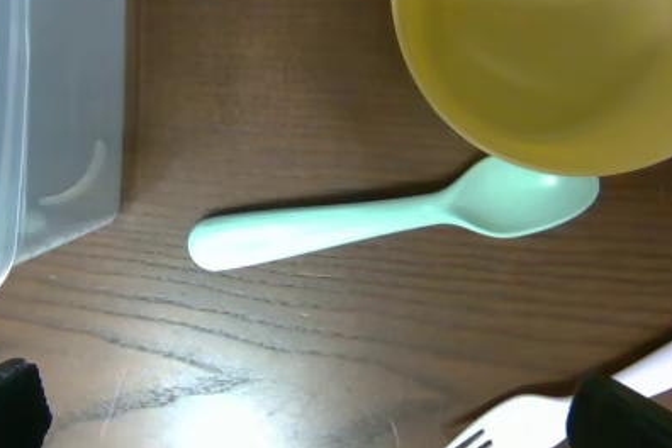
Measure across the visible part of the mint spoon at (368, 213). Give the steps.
Actual span ~ 16.0 cm
Endpoints: (191, 233), (599, 187)
Span in pixels = sqrt((599 - 191)**2 + (233 - 187)**2) = 411 px
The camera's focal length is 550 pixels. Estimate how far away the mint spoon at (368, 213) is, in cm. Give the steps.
Distance from the camera = focal length * actual span / span in pixels = 550 * 16.0 / 411 = 21.4 cm
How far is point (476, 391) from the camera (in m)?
0.227
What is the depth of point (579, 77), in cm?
21.1
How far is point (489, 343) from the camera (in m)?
0.225
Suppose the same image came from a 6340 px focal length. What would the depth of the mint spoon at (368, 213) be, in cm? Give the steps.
Distance from the camera = focal length * actual span / span in pixels = 6340 * 16.0 / 411 = 246.8 cm
